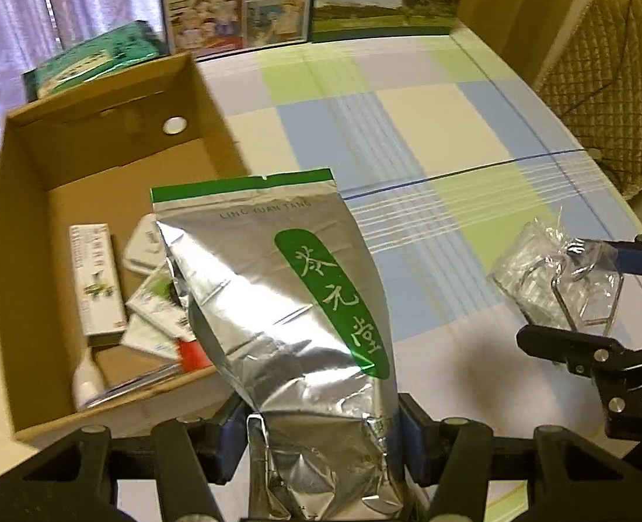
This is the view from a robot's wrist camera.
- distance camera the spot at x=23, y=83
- 52.6 centimeters
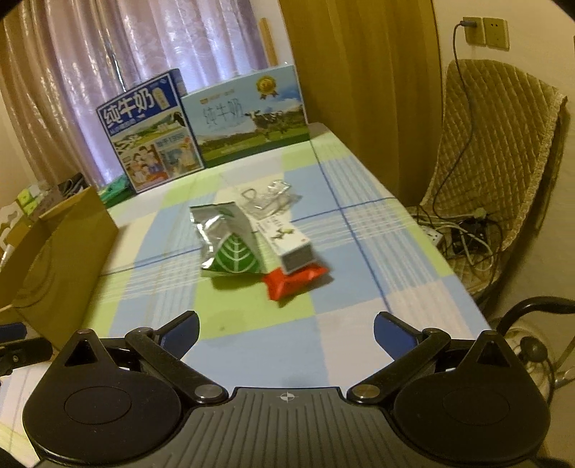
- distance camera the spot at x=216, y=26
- 103.7 centimeters
